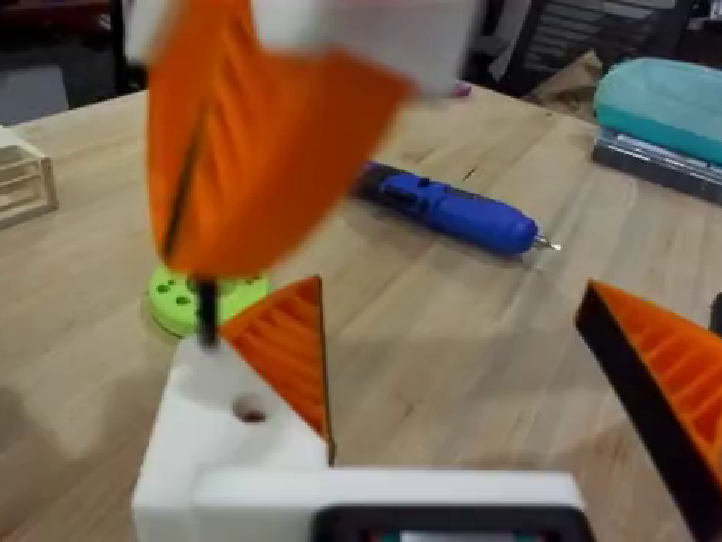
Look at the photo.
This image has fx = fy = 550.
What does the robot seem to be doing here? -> Handling items on a wooden table
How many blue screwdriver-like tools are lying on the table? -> There is one blue screwdriver-like tool.
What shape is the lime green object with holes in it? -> Round, like a disc
the spot at pixel (x=324, y=161) or the spot at (x=226, y=443) nearer to camera
Tell me briefly. -> The closer one is the spot at pixel (x=324, y=161).
